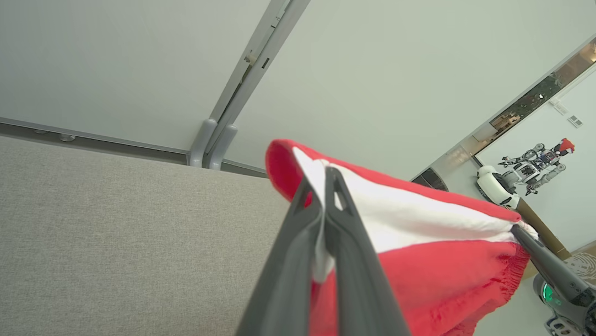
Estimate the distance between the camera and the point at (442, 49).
I'd say 84.6 cm.
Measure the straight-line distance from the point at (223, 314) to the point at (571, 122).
It's about 465.4 cm.
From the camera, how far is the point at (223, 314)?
It's roughly 39.1 cm from the lens.
